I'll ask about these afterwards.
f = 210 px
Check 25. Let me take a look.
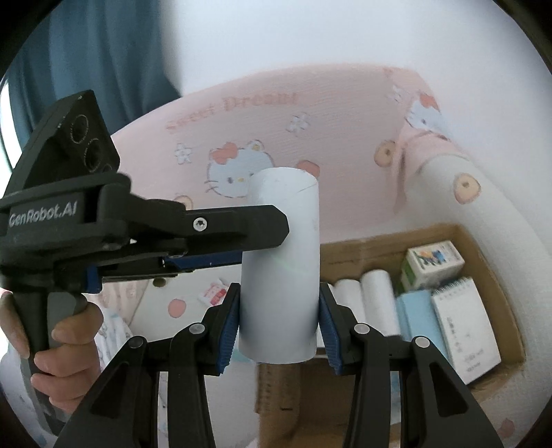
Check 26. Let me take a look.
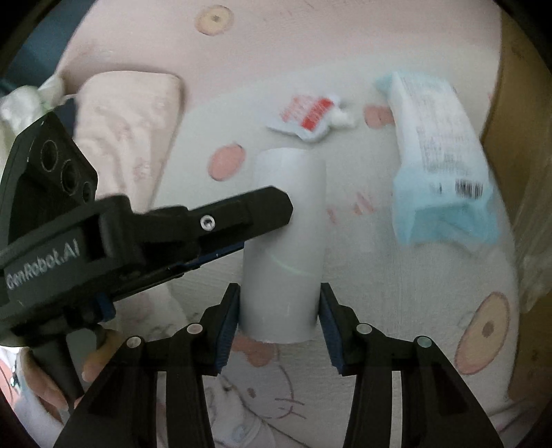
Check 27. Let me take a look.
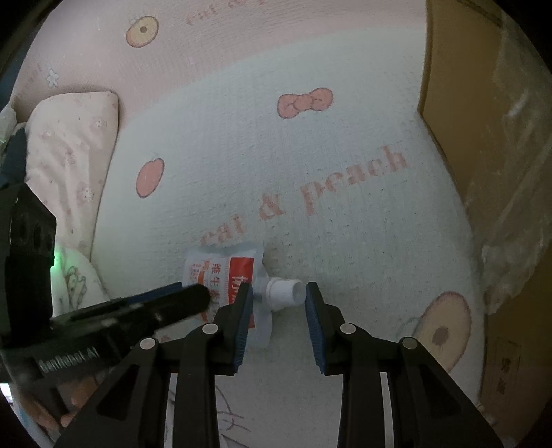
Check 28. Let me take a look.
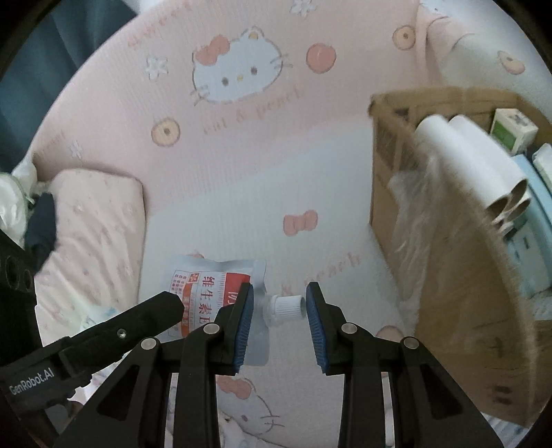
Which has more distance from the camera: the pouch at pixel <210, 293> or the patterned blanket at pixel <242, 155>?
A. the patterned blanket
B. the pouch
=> A
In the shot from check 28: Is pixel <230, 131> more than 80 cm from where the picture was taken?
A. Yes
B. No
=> B
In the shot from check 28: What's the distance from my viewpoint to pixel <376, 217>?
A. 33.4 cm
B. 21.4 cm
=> B
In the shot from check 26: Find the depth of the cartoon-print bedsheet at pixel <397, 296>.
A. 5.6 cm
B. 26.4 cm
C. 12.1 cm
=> C
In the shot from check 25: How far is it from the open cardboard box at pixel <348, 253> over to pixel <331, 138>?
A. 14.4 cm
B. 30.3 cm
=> B
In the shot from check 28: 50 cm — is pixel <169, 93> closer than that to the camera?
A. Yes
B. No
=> A
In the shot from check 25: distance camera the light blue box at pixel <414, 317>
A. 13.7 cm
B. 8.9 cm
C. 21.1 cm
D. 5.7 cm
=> C
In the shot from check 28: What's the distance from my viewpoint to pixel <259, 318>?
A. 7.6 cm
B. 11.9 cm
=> B
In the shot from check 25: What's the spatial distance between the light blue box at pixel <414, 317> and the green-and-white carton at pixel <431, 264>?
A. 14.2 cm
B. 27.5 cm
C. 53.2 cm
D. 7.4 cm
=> D
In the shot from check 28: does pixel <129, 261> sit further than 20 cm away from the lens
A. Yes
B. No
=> A
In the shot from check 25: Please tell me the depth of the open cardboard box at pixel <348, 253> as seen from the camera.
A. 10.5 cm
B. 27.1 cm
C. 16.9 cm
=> B
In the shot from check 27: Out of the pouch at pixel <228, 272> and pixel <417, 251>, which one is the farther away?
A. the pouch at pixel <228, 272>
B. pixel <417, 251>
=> A
